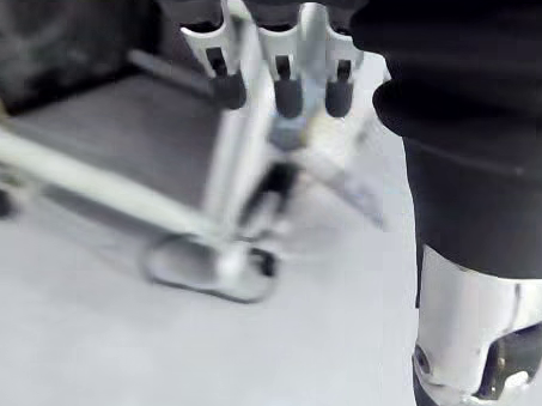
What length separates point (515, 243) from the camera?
0.320 feet

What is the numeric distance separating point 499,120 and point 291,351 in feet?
1.930

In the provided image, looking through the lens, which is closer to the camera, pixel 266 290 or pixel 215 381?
pixel 215 381

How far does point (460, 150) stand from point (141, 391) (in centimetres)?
54.6

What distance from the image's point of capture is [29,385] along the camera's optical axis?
0.484 metres

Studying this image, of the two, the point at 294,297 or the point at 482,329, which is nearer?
the point at 482,329

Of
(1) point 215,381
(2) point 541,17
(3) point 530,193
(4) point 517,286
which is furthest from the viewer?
(1) point 215,381

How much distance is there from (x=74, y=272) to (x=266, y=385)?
34.7 cm

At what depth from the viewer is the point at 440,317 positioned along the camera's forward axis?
140 mm

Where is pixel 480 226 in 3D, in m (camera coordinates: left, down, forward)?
(-0.055, 0.006, 0.089)

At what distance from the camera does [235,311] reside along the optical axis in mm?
624

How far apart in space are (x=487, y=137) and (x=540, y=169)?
0.011 metres

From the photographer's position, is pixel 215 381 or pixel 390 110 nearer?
pixel 390 110

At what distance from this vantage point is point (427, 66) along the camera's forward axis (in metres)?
0.064

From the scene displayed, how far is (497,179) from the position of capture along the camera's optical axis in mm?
74

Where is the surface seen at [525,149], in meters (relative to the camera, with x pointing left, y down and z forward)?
(-0.046, -0.010, 0.059)

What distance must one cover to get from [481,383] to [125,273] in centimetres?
58.9

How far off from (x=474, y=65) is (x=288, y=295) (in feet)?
2.125

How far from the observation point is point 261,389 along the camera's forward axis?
1.760 feet

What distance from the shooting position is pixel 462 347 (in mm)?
140

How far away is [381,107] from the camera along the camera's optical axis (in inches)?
3.18

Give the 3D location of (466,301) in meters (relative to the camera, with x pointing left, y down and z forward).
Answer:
(-0.073, 0.037, 0.128)

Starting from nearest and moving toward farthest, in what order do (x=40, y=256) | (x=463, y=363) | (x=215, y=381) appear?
(x=463, y=363), (x=215, y=381), (x=40, y=256)
